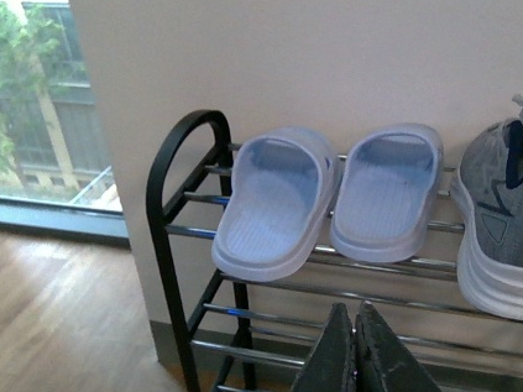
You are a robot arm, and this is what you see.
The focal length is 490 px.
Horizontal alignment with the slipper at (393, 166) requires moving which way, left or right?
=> It's right for the slipper at (393, 166).
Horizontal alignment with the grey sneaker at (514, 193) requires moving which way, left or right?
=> It's right for the grey sneaker at (514, 193).
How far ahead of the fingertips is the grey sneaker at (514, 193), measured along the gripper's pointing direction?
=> Around 22.6 cm to go.
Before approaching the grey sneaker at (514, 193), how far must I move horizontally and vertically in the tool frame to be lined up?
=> It's 13.2 cm right and 9.4 cm down.
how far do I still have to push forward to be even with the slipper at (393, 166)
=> Around 36.8 cm forward.
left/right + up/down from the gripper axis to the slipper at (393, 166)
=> It's 7.1 cm right and 14.1 cm down in the gripper's frame.
